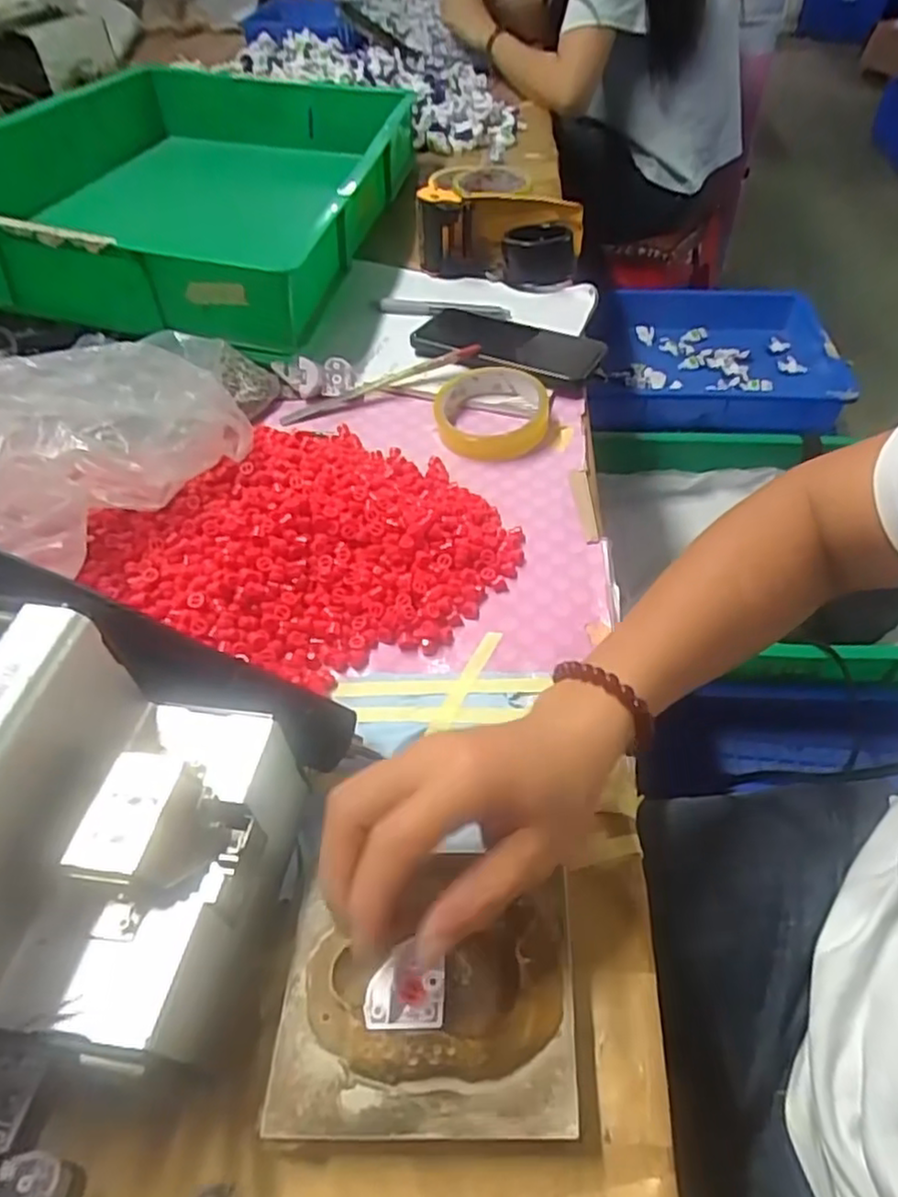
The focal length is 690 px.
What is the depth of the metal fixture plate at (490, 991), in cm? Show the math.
Opposite edges: (280, 1011), (574, 1011)
True span: about 12.0 cm
Span in the image = 574 - 280 = 294 px
Distance from the camera = focal length * true span / span in the image = 690 * 12.0 / 294 = 28.2 cm
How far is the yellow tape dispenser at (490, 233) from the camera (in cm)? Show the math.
Opposite edges: (418, 221), (581, 246)
True span: about 17.0 cm
Span in the image = sqrt((581 - 418)^2 + (246 - 221)^2) = 165 px
Distance from the camera = focal length * true span / span in the image = 690 * 17.0 / 165 = 71.1 cm
